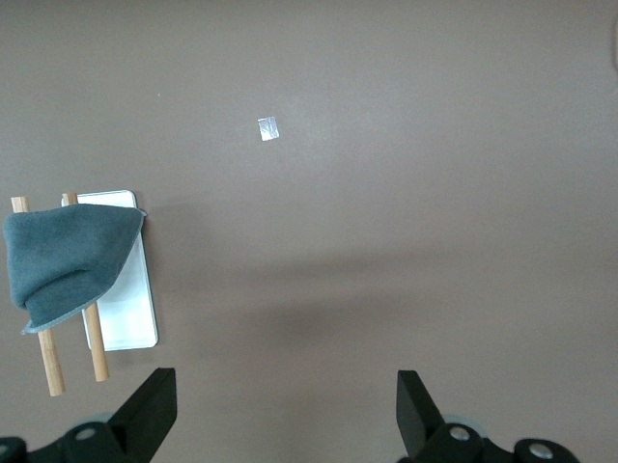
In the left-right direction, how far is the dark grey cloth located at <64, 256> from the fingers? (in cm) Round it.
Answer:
left by 27 centimetres
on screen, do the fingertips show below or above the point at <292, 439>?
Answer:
above
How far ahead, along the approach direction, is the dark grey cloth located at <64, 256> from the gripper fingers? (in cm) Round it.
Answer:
26 centimetres
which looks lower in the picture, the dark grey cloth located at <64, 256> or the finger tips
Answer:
the finger tips
